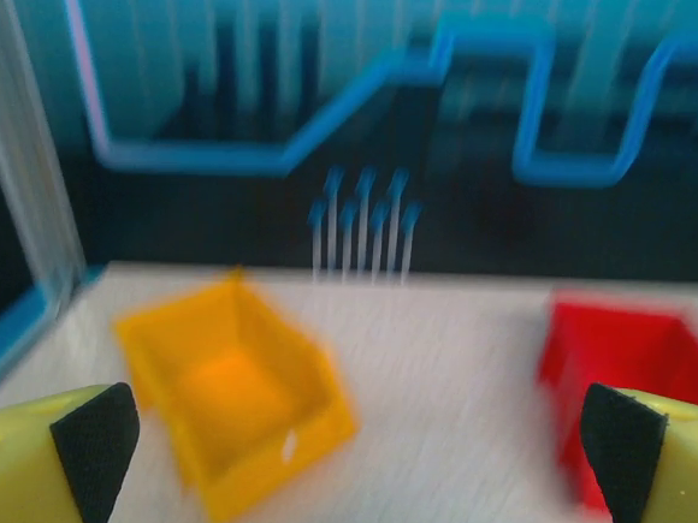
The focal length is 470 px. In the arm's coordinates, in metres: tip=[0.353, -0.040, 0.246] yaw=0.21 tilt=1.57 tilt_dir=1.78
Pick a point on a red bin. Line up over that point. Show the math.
Red bin: at (623, 361)
Where the gripper would land: below the image
Gap right in the image ≈ 0.250 m
Gap up in the image ≈ 0.262 m
Image right, in the arm's axes = (cos(yaw), sin(yaw)) = (cos(0.21), sin(0.21)) = (0.978, 0.208)
Image up, in the arm's axes = (-sin(yaw), cos(yaw)) = (-0.208, 0.978)
Move = gap right · image right + gap up · image up = 0.250 · (0.978, 0.208) + 0.262 · (-0.208, 0.978) = (0.190, 0.308) m
Target = tip + move = (0.353, -0.040) + (0.190, 0.308) = (0.543, 0.268) m
Distance to move = √(0.190² + 0.308²) = 0.362 m
Lined up already (within 0.02 m)? 0.362 ≥ 0.02, so no
